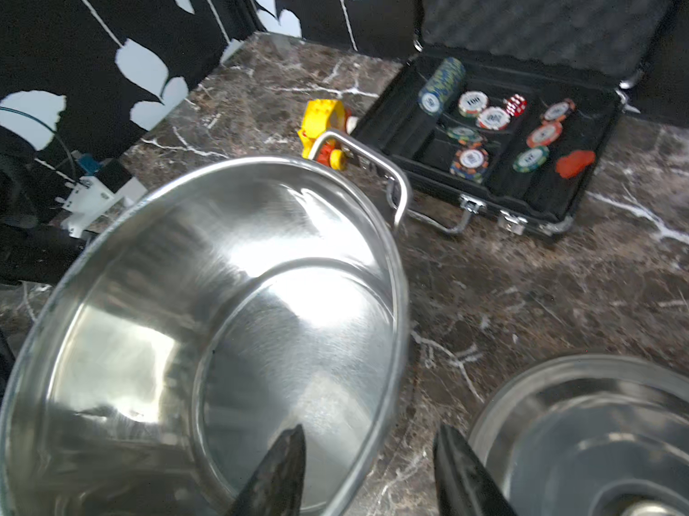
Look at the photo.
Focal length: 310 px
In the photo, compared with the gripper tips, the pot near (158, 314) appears higher.
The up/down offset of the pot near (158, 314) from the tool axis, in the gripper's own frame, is 0.09 meters down.
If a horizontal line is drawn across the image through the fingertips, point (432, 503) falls below it.
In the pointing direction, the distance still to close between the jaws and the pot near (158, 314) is 0.18 meters.
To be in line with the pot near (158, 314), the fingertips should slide 0.21 meters left.
